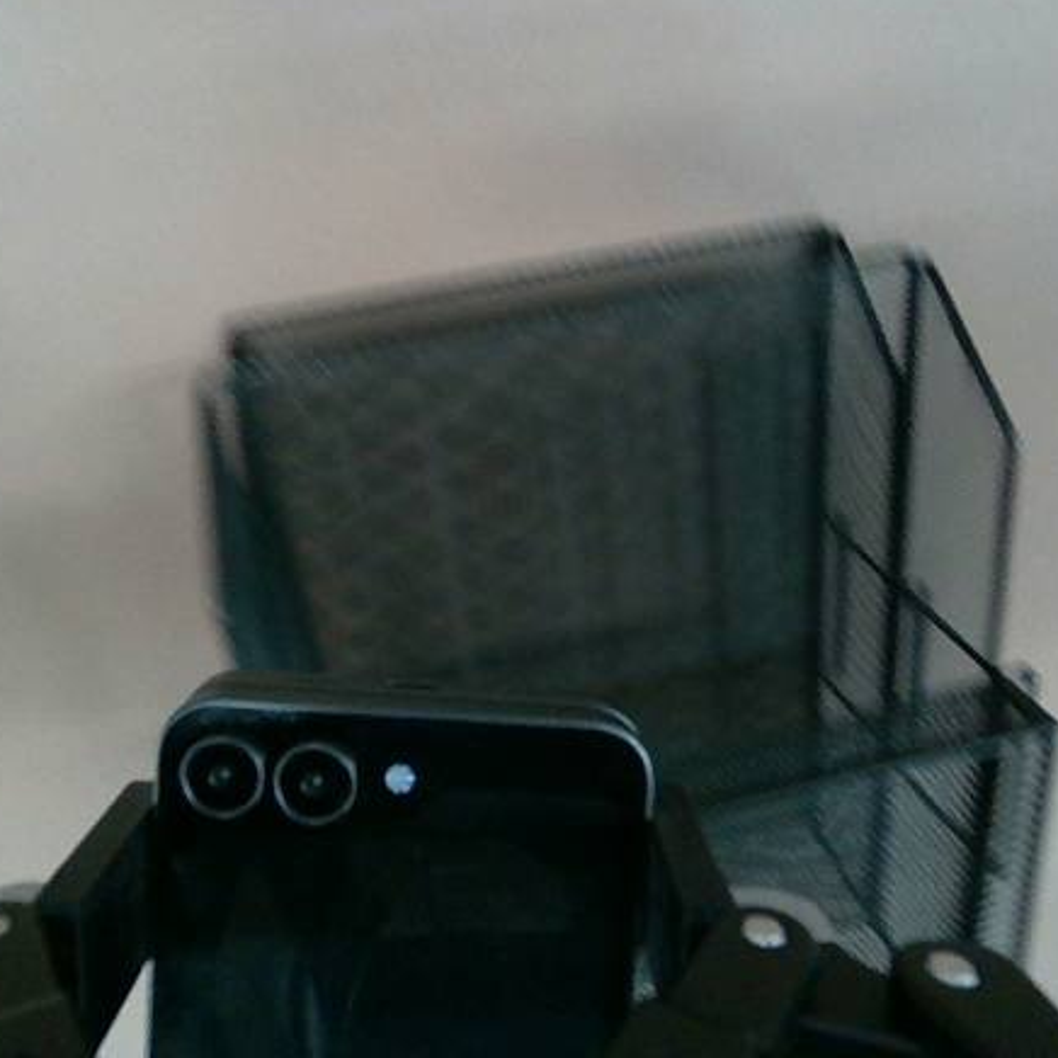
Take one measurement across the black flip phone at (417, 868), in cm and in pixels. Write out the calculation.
True span: about 7.1 cm
Endpoints: (161, 864), (644, 872)
Span in the image = sqrt((644 - 161)^2 + (872 - 864)^2) = 483 px
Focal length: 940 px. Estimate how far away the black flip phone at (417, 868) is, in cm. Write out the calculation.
Distance from the camera = focal length * true span / span in the image = 940 * 7.1 / 483 = 13.8 cm
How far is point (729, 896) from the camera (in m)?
0.12
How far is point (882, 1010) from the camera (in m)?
0.10
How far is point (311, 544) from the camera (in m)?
0.39
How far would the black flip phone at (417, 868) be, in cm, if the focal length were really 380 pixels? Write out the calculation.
Distance from the camera = focal length * true span / span in the image = 380 * 7.1 / 483 = 5.6 cm
